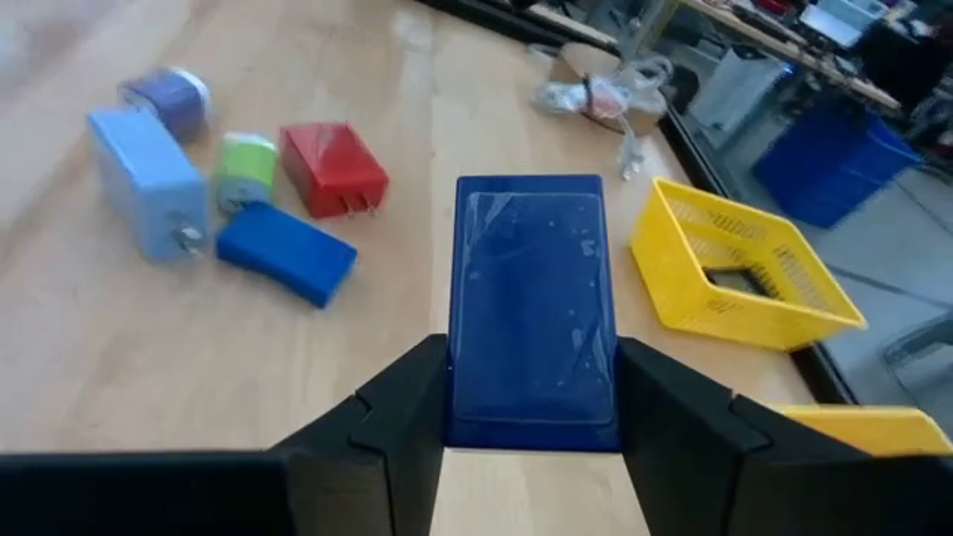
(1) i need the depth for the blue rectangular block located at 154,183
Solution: Roughly 20.3 cm.
